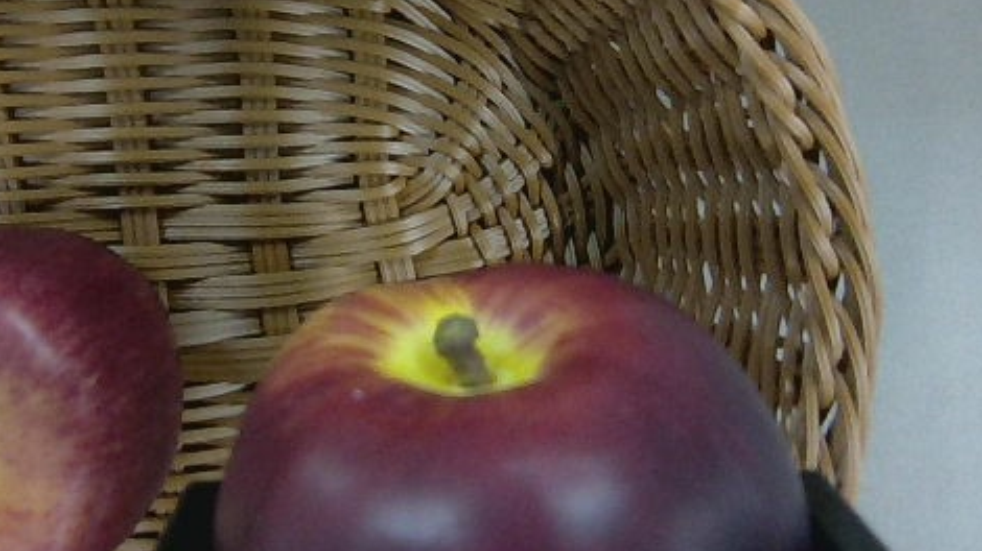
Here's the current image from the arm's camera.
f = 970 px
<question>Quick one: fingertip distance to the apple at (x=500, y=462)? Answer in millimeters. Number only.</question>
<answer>50</answer>
